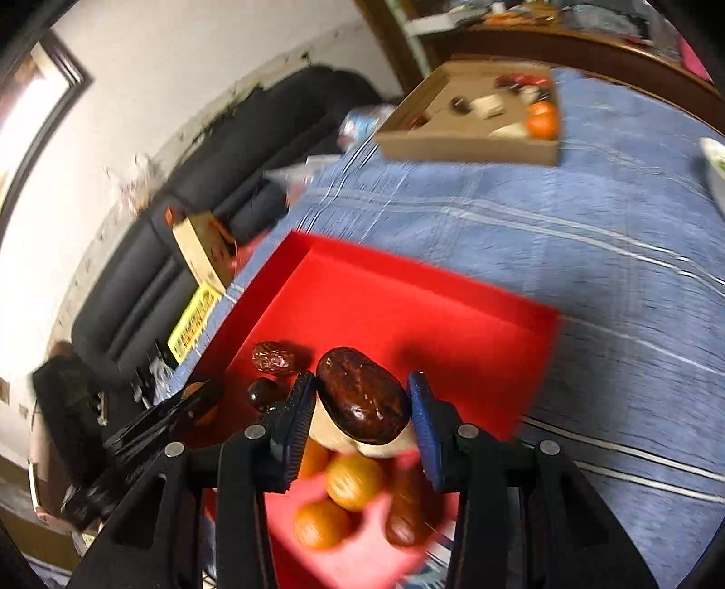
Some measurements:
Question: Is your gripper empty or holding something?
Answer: It is holding a dark brown, glossy, wrinkled item.

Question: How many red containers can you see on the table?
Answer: There is one red container.

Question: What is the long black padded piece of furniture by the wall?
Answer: A sofa

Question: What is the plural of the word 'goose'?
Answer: Geese

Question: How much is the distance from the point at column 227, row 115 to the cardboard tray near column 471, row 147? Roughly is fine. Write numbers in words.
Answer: forty-three inches

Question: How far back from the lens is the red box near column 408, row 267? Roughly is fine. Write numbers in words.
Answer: seven inches

